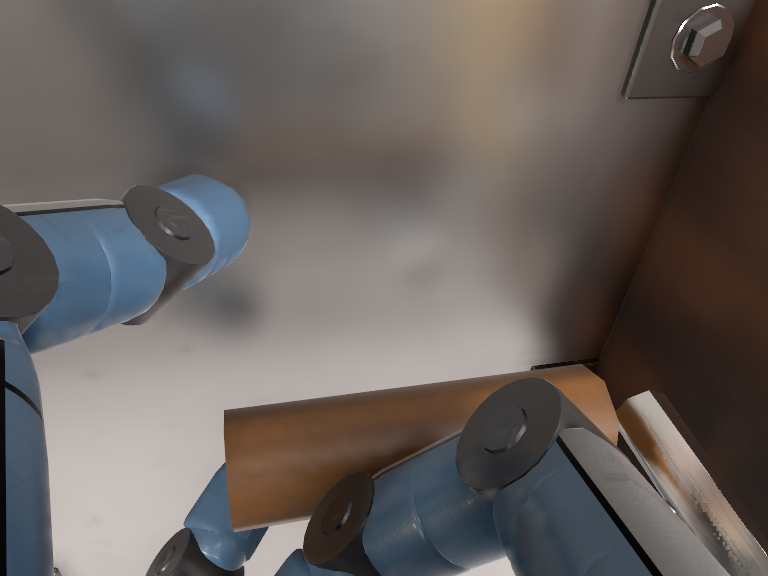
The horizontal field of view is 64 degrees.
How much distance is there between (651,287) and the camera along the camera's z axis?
0.176 m

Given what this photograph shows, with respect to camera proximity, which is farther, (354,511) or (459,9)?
(459,9)

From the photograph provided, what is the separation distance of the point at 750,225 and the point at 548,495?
10.5 centimetres

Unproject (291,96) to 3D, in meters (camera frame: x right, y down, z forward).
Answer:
(-0.019, -0.040, 0.127)

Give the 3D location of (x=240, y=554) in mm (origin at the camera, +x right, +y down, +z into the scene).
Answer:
(-33, 61, 140)

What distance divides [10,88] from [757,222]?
157mm

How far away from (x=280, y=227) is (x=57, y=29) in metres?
0.059

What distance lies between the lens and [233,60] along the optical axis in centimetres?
12.0

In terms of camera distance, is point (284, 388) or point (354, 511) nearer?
point (354, 511)

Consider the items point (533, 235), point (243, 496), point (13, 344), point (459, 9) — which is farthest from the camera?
point (533, 235)

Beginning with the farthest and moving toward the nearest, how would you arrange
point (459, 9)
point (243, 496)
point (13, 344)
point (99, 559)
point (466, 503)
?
point (99, 559)
point (459, 9)
point (243, 496)
point (466, 503)
point (13, 344)

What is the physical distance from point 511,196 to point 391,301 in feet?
0.141

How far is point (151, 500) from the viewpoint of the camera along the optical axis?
0.203 m

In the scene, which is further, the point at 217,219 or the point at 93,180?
the point at 93,180

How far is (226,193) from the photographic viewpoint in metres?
0.113

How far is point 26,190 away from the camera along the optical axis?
12.7cm

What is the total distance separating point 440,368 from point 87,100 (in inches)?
4.83

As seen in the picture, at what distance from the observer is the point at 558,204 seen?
0.162m

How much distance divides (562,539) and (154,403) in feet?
0.462

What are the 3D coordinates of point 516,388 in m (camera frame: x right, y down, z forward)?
(0.018, 0.014, 0.085)

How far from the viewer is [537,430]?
76 millimetres

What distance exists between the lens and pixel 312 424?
4.26 inches

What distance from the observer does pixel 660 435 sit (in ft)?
0.393
